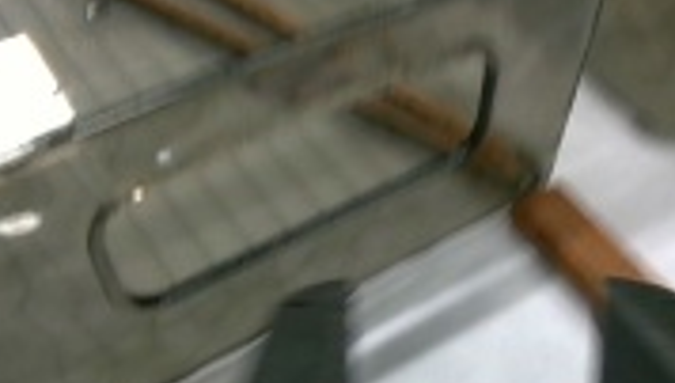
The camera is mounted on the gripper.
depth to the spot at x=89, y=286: 14 cm
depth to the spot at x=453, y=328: 19 cm
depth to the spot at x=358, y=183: 22 cm
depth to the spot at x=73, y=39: 26 cm
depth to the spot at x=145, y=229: 21 cm
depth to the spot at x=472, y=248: 21 cm
